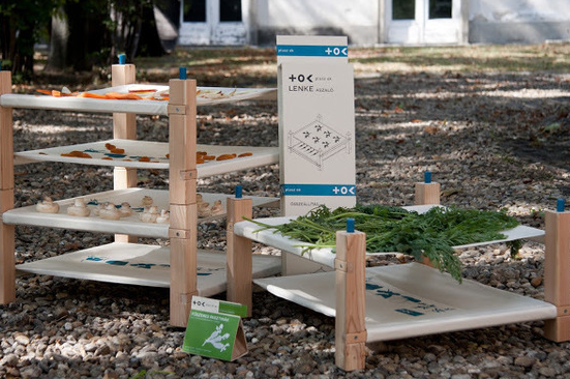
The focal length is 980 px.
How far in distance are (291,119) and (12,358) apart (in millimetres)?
1609

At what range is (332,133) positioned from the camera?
4360mm

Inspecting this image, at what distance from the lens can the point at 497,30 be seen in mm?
20350

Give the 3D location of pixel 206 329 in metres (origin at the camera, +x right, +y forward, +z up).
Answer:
(-0.28, 3.44, -0.49)

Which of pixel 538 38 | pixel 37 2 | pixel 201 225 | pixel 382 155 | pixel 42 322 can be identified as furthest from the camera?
pixel 538 38

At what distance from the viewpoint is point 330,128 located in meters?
4.36

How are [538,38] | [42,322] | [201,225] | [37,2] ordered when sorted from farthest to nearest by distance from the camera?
[538,38]
[37,2]
[201,225]
[42,322]

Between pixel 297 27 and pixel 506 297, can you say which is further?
pixel 297 27

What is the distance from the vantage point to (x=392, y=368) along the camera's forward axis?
3.27 m

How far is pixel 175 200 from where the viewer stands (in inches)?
146

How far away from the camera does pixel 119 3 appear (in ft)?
41.6

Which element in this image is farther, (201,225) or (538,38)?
(538,38)

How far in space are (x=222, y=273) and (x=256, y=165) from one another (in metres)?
0.48

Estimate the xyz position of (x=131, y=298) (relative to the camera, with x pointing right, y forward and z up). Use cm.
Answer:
(-66, 419, -47)

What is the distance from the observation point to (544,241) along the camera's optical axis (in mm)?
3575

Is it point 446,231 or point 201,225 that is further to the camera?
point 201,225

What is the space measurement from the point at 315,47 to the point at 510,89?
8.09 meters

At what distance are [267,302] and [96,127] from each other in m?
5.77

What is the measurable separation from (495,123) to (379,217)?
5.71 metres

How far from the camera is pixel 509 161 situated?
7262mm

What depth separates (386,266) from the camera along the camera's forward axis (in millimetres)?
4260

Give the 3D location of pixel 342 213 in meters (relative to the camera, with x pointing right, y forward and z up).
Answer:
(0.23, 3.79, -0.09)

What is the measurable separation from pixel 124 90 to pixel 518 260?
2.03m
